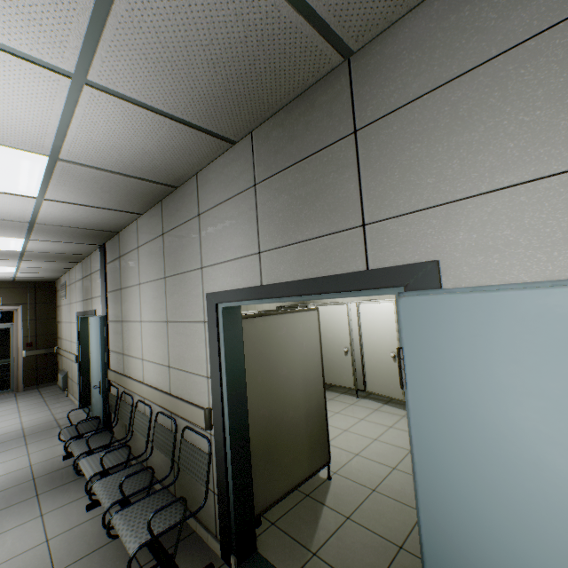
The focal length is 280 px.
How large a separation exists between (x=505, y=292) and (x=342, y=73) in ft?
4.44

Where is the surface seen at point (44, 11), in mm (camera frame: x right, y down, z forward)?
(-956, -1087, 1135)

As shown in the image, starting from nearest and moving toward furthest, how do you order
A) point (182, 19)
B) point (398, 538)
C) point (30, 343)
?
point (182, 19) < point (398, 538) < point (30, 343)

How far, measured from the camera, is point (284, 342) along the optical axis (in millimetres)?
2961

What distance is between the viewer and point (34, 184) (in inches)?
101

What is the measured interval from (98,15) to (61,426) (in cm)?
675

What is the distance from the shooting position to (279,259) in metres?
1.86

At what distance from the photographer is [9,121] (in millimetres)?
1736

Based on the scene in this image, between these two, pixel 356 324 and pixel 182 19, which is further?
pixel 356 324

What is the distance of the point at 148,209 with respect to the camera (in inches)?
136

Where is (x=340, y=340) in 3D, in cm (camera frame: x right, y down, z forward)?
(120, 120, 605)

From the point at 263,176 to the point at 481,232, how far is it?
1.38 m

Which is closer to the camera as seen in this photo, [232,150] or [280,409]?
[232,150]

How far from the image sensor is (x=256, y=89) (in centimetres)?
163

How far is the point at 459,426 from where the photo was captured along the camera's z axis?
3.41ft

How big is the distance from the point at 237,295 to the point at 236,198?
29.6 inches

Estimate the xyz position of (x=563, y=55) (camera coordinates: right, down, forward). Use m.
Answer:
(0.91, -0.74, 0.92)

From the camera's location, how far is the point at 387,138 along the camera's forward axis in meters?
1.34

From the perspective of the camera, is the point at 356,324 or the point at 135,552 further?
the point at 356,324

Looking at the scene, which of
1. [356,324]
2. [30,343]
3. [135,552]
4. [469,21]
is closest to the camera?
[469,21]

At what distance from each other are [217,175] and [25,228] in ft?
10.5

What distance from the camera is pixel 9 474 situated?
3.88 meters

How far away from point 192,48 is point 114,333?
4361mm
